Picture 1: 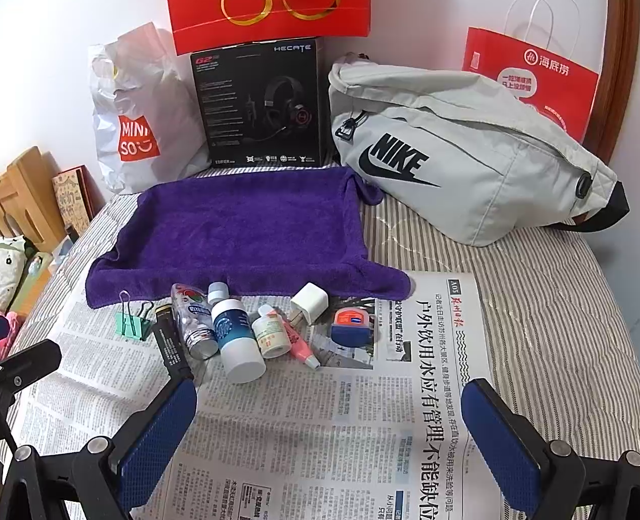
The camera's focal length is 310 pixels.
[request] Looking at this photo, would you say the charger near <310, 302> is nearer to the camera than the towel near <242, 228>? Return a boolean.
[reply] true
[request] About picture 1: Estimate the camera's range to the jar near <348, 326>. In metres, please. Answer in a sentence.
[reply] It's roughly 0.28 m from the lens.
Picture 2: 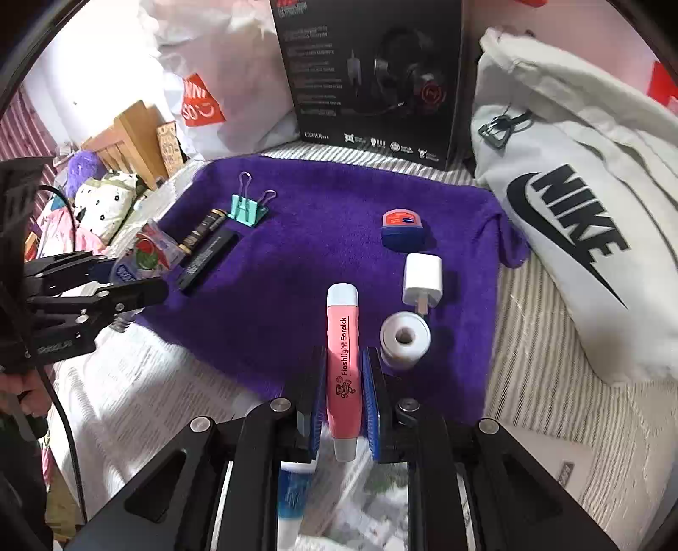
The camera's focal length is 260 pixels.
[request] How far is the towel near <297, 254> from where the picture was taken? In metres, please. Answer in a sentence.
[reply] The camera is 0.23 m from the towel near <297, 254>.
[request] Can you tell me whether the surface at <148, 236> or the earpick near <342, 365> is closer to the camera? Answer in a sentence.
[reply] The nearer one is the earpick near <342, 365>.
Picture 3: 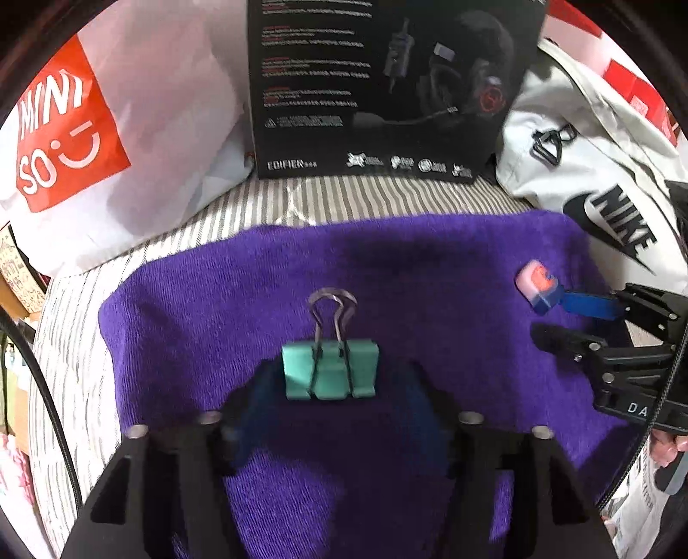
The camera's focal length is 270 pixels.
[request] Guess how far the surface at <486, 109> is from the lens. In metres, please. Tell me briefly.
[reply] 0.15 m or so.
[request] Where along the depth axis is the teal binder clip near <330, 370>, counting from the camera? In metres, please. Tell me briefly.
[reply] Approximately 0.11 m.
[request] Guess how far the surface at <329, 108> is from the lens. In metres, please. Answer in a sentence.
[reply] The depth is 0.15 m.
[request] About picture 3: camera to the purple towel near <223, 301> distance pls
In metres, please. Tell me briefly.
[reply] Around 0.12 m.
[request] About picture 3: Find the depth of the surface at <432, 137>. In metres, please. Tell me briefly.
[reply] 0.18 m.
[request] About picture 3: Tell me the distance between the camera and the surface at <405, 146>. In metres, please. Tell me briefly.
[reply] Estimated at 0.19 m.
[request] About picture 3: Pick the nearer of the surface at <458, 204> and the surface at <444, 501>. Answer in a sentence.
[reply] The nearer one is the surface at <444, 501>.
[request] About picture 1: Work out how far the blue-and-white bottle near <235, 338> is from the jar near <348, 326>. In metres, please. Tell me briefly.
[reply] Around 0.10 m.
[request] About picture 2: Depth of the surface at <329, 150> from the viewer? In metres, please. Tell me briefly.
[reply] Close to 0.32 m.
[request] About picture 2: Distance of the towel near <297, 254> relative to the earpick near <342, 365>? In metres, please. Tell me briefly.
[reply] Around 0.13 m, point to point.
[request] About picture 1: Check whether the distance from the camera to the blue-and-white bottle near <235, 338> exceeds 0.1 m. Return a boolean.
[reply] true
